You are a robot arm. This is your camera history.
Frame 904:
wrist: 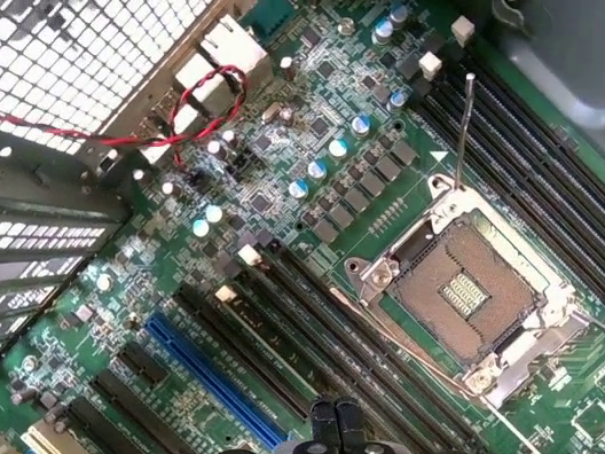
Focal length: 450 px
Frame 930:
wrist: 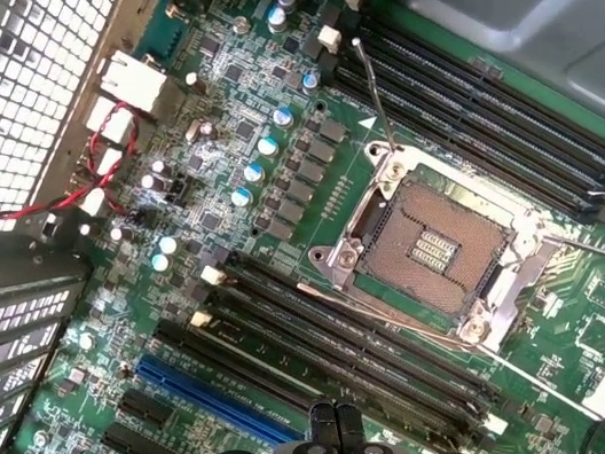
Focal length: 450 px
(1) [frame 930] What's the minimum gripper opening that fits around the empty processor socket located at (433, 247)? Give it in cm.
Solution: 5.7 centimeters
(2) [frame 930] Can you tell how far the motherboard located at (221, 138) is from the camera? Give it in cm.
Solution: 21.4 centimeters
